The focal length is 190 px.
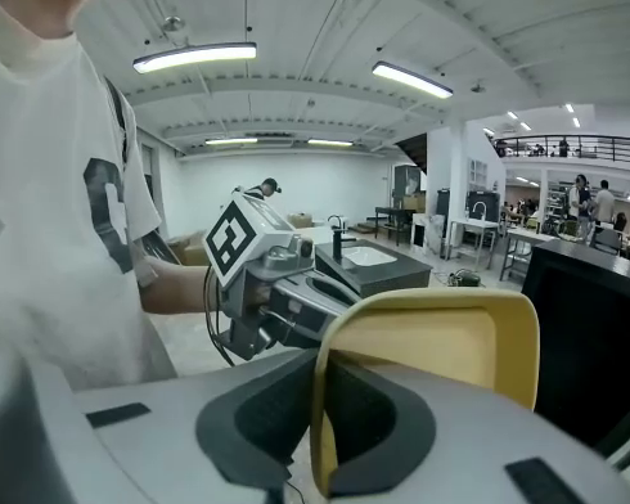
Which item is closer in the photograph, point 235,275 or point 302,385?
point 302,385

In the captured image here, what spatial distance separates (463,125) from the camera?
2.841m

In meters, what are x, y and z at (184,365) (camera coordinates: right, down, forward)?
(-1.025, 0.880, 1.241)

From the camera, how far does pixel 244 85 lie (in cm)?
221.7

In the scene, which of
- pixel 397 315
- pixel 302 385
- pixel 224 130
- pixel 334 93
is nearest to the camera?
pixel 302 385

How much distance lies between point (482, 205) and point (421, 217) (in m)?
1.240

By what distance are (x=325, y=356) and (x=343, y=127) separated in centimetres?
496.6

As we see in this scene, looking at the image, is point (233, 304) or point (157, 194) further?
point (157, 194)

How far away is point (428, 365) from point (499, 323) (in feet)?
0.248

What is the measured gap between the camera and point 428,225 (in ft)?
11.617

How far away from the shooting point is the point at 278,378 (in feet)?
0.243

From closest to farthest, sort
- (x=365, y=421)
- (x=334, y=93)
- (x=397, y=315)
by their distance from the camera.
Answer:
1. (x=365, y=421)
2. (x=397, y=315)
3. (x=334, y=93)

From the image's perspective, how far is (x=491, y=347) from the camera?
122 millimetres

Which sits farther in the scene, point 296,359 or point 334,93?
point 334,93

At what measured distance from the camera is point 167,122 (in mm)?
2785

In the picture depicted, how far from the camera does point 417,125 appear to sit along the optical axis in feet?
11.947

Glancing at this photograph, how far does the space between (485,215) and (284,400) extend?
4.230m

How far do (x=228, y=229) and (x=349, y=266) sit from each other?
0.987 metres

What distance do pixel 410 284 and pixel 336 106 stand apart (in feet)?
11.843

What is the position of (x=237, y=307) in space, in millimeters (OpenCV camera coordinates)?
(-68, 49, 162)

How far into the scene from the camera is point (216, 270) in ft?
0.565

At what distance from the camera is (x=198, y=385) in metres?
0.059

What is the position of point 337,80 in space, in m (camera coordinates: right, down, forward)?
(0.312, -2.635, 2.400)
